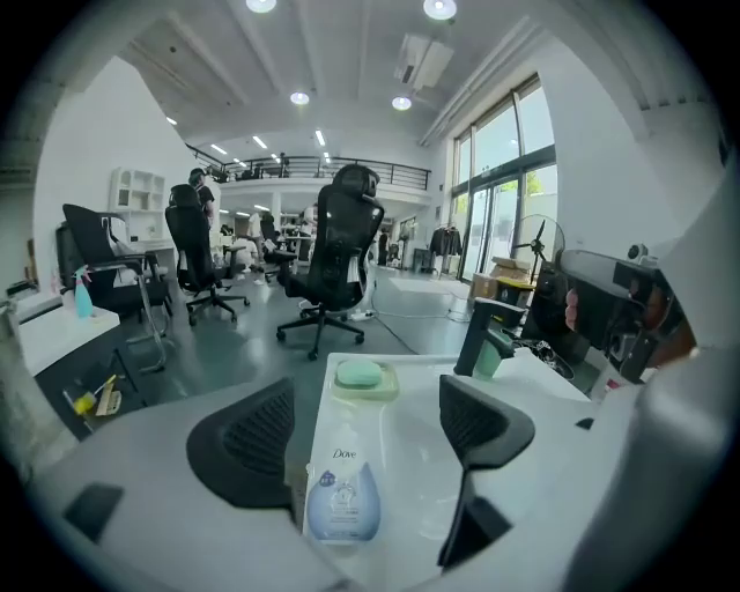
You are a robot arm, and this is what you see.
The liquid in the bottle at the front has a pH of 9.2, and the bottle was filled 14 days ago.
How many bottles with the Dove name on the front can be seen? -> There is one Dove bottle.
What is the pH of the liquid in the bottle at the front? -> The liquid has a pH of 9.2.
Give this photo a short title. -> Washbasin in an open office
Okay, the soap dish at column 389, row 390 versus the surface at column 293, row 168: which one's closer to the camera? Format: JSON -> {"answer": "soap dish at column 389, row 390"}
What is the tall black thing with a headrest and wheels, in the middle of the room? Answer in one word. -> Chair
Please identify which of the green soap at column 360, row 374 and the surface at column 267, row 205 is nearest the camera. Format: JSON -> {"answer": "green soap at column 360, row 374"}
